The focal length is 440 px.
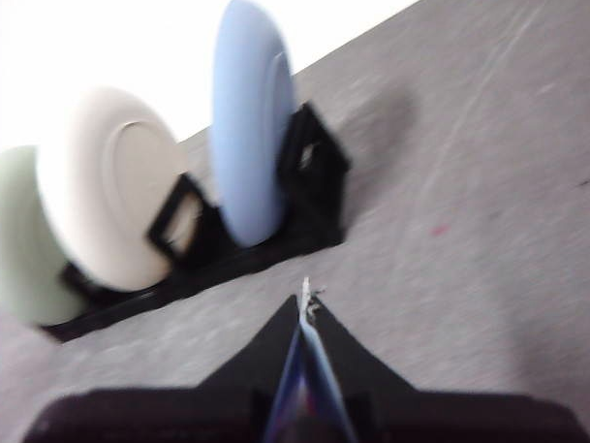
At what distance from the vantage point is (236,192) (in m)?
0.291

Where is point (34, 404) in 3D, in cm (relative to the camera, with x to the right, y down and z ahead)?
(-27.3, 19.2, 46.5)

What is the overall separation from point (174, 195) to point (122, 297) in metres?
0.152

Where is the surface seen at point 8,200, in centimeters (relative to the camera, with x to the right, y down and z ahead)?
(-27.5, -2.0, 42.6)

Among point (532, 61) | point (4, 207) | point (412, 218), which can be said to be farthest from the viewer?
point (4, 207)

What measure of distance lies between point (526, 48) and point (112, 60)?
683mm

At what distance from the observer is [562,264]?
226mm

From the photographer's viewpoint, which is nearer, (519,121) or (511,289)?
(511,289)

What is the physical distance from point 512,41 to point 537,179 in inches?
8.11

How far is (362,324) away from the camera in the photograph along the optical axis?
0.278 m

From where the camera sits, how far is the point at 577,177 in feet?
0.849

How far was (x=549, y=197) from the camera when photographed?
0.855 feet

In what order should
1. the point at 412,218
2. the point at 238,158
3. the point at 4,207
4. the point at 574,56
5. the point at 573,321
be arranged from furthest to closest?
the point at 4,207
the point at 574,56
the point at 412,218
the point at 238,158
the point at 573,321

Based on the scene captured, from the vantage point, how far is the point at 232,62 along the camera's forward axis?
10.81 inches

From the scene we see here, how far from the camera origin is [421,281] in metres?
0.273

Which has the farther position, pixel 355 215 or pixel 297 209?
pixel 355 215

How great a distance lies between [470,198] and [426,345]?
0.114m

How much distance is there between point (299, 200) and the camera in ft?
1.071

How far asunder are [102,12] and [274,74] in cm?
56.4

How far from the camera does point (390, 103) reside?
47.1 centimetres

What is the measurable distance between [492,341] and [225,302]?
0.233 m

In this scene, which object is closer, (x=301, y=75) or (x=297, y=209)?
(x=297, y=209)

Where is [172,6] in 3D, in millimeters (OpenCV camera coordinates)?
(-198, -350, 717)
